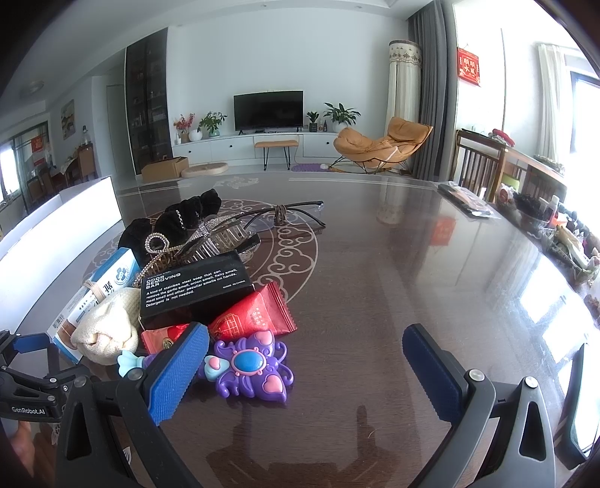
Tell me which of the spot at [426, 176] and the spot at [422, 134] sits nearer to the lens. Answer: The spot at [422, 134] is nearer.
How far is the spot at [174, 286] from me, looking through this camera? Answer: The spot at [174, 286] sits about 0.6 feet away.
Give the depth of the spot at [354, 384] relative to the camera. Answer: I'd say 0.5 feet.
